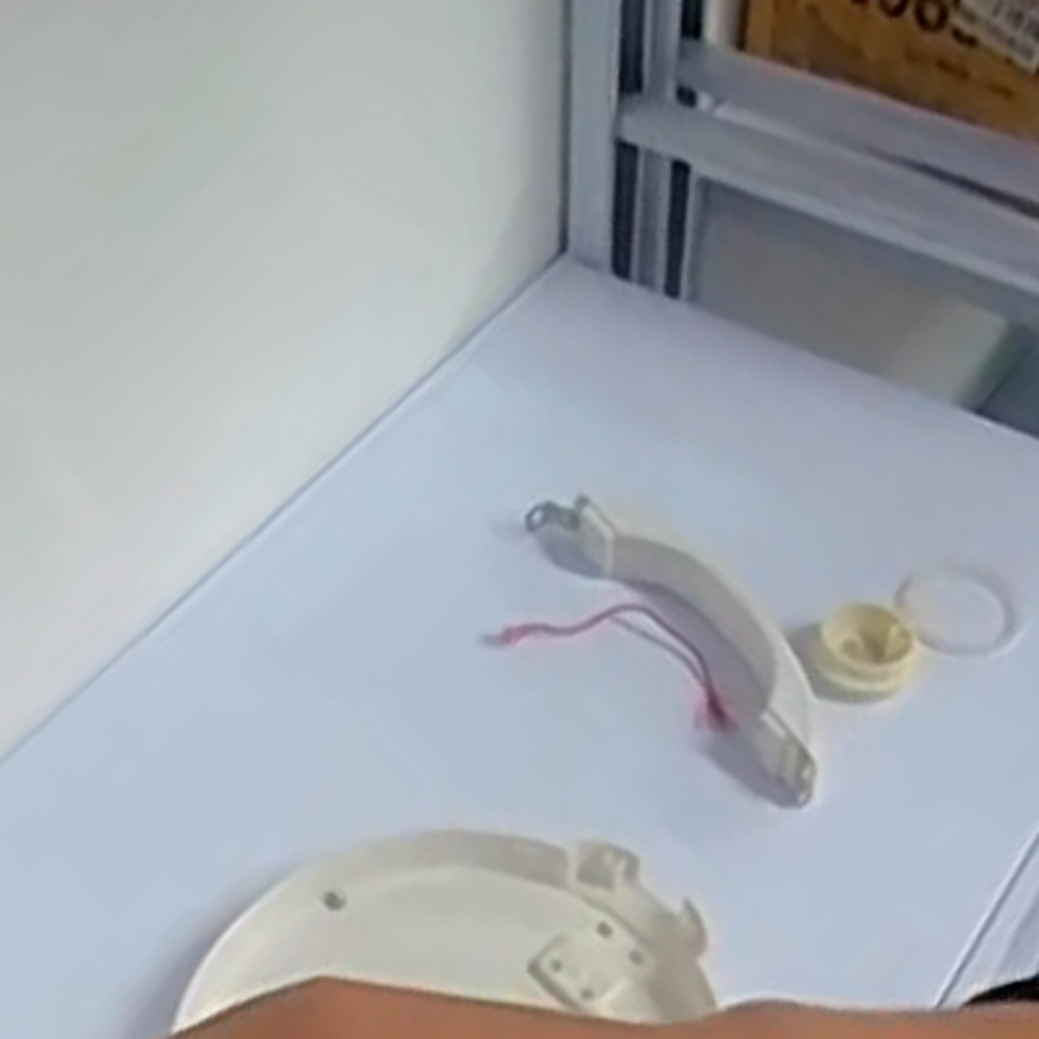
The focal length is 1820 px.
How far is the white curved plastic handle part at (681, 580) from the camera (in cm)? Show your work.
Edges: (535, 503), (814, 792)
True size ≈ 18.6 cm
Size in pixels = √((814 − 535)² + (792 − 503)²) = 402 px
Distance from the camera = focal length × true size / size in pixels = 1820 × 18.6 / 402 = 84.2 cm
